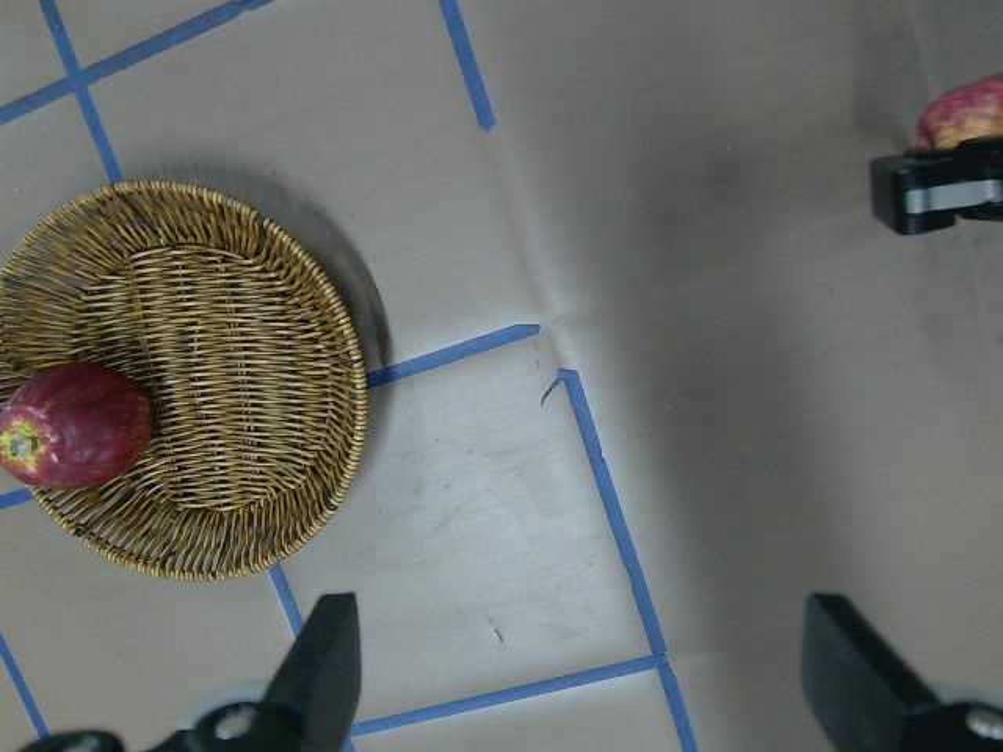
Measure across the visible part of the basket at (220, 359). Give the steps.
True size ≈ 25.0 cm
Edges: (184, 185), (184, 578)
Size in pixels = 578 − 185 = 393 px
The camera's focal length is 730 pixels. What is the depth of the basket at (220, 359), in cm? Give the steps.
Distance = focal length × true size ÷ size in pixels = 730 × 25.0 ÷ 393 = 46.4 cm
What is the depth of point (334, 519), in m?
0.498
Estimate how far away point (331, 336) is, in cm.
44.7
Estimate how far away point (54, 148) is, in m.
0.464
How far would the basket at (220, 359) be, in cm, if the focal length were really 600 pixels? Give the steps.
Distance = focal length × true size ÷ size in pixels = 600 × 25.0 ÷ 393 = 38.2 cm
